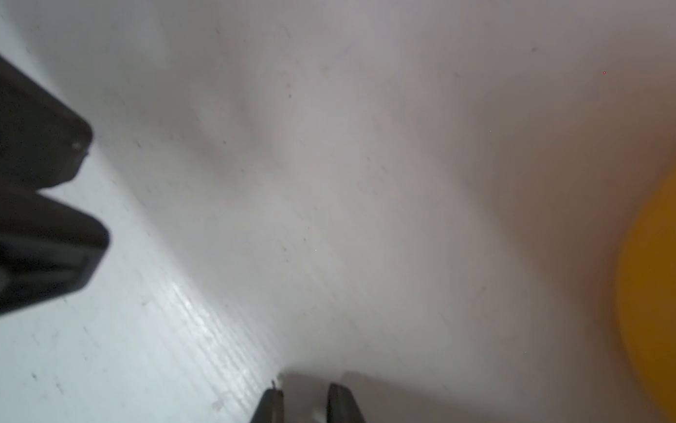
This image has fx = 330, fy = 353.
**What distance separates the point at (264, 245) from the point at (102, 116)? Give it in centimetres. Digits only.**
6.3

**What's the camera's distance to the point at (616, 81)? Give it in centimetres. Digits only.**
9.1

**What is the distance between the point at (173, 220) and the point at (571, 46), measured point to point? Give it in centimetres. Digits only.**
11.3

